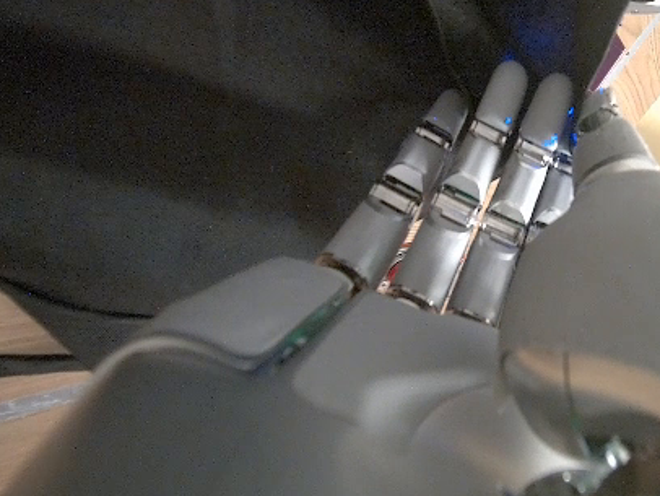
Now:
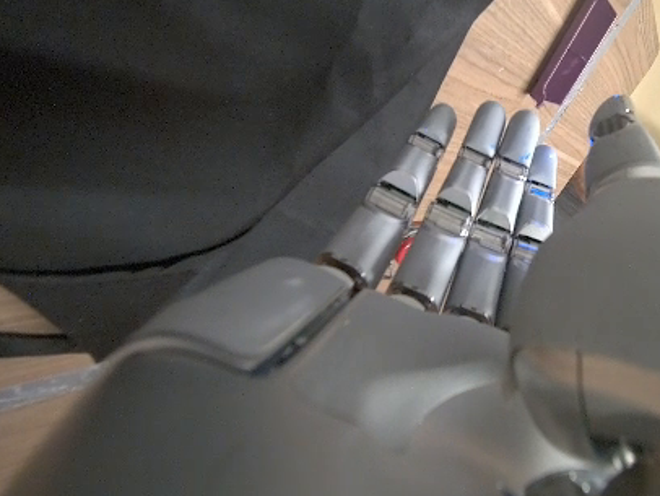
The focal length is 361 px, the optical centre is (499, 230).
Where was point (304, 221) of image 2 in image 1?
[296, 250]
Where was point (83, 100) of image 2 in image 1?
[73, 148]
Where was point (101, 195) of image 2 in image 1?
[91, 233]
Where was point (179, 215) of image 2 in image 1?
[169, 248]
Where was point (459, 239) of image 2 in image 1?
moved
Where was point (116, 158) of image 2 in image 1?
[106, 199]
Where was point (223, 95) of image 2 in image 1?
[214, 137]
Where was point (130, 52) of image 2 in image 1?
[120, 103]
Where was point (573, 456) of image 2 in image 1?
moved
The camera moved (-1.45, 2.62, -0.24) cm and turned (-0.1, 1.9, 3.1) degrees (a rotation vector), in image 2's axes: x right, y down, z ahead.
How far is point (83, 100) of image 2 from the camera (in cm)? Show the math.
Same point in image 1: (73, 148)
Lens distortion: small, but non-square pixels can throw off triangulation
Depth by eye ≈ 14.4 cm
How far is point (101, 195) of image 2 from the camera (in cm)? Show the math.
Same point in image 1: (91, 233)
Lens distortion: small
With the camera's turn undone = (91, 233) rotated by (0.1, -1.9, -3.1) degrees = (63, 256)
Parallax in y = 256 − 195 = 61 px
Pixels from centre = 256 − 230 = 26 px
Depth = (focal length × move down − pixels from centre × move ahead) ÷ parallax = (361 × 2.62 − 26 × (-0.24)) ÷ 61 = (945.82 − (-6.24)) ÷ 61 = 952.06 ÷ 61 = 15.6 cm
